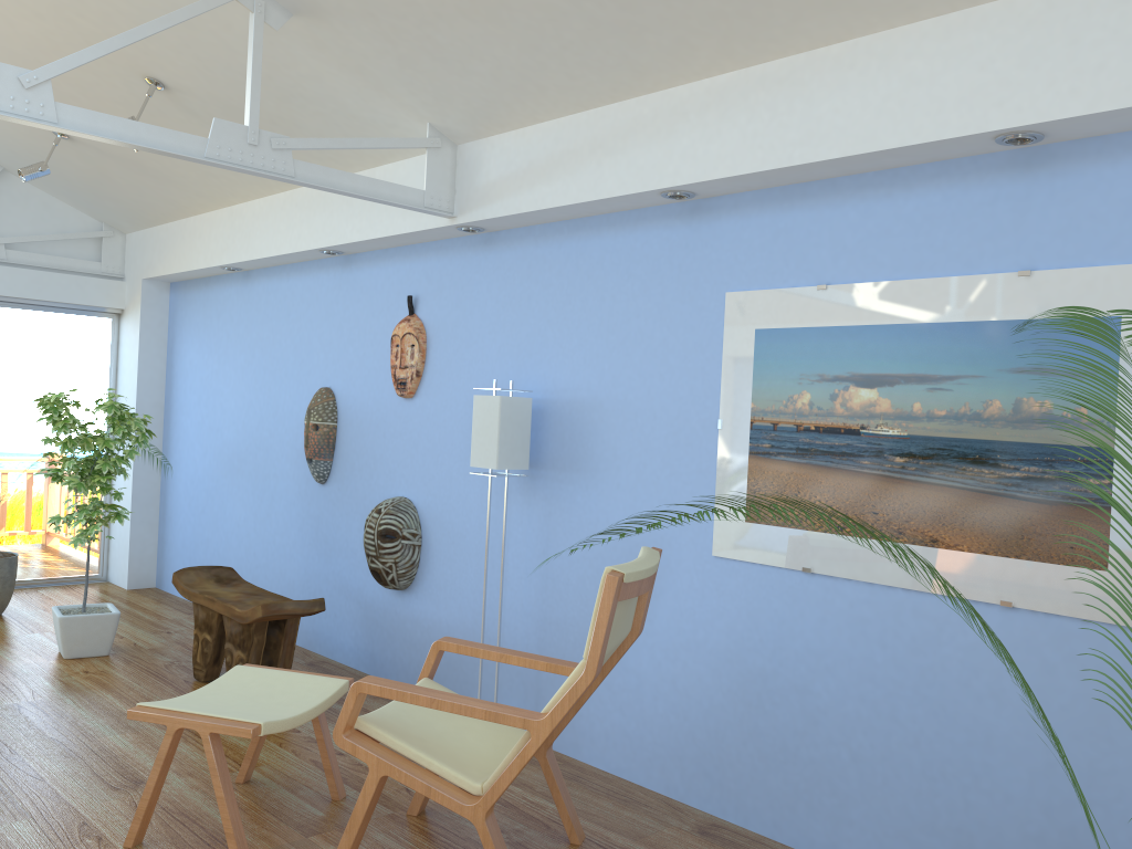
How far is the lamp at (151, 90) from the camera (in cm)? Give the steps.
Endpoints: (154, 77), (135, 121)
Real span ≈ 22.7 cm
Span in pixels = sqrt((154 - 135)^2 + (121 - 77)^2) = 48 px
Focal length ≈ 980 px
Distance = focal length * real span / span in pixels = 980 * 22.7 / 48 = 463.5 cm
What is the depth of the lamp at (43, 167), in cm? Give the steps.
Endpoints: (22, 180), (69, 137)
Real span ≈ 37.0 cm
Span in pixels = sqrt((69 - 22)^2 + (180 - 137)^2) = 64 px
Distance = focal length * real span / span in pixels = 980 * 37.0 / 64 = 566.6 cm
